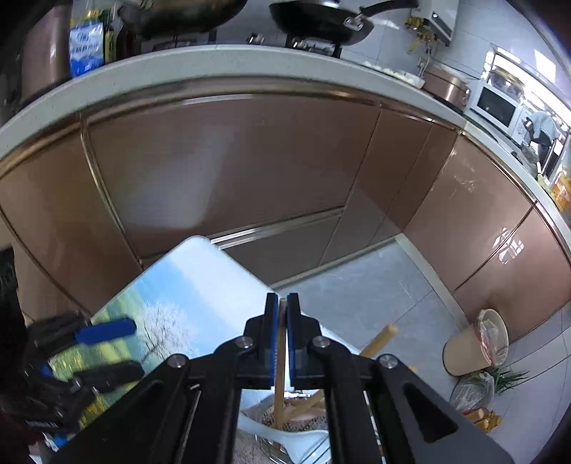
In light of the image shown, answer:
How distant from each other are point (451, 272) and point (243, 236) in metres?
1.003

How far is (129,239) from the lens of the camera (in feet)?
1.162

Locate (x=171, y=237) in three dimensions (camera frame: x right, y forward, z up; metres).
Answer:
(-0.231, 0.411, 0.005)

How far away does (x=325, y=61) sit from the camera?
0.843ft

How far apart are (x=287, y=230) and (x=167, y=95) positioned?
0.428 metres

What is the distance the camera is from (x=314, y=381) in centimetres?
6.5

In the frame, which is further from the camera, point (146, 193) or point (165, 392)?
point (146, 193)

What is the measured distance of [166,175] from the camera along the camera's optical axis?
30.8 centimetres

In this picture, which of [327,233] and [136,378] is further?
[327,233]

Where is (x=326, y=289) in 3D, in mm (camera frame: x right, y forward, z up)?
(189, 912, -212)

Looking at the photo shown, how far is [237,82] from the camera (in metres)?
0.245

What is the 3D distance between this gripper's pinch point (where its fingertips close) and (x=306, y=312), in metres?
0.754

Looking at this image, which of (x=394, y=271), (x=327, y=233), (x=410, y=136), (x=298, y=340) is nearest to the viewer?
(x=298, y=340)

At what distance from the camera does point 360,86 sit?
0.315m

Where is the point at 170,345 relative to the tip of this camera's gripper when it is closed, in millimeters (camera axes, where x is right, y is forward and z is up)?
(-176, 150, -127)

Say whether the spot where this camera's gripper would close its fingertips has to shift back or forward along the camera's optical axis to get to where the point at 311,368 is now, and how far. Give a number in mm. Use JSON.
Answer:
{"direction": "back", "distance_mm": 61}

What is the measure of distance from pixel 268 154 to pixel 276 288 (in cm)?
58.5

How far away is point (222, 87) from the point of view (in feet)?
0.794

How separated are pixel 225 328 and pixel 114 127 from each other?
346 millimetres

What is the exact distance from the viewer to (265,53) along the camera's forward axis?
8.56 inches

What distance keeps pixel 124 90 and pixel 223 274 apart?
337 millimetres

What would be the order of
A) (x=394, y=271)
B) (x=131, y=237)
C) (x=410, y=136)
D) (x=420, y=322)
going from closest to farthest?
(x=131, y=237) < (x=410, y=136) < (x=420, y=322) < (x=394, y=271)

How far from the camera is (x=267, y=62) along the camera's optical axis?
0.758 ft

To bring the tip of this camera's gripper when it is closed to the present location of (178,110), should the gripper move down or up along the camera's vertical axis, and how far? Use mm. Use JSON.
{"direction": "up", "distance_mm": 217}

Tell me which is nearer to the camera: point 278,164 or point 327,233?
point 278,164

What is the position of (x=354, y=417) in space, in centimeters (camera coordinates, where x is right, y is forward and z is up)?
(1.9, 4.2, -4.7)

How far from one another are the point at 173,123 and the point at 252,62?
0.140m
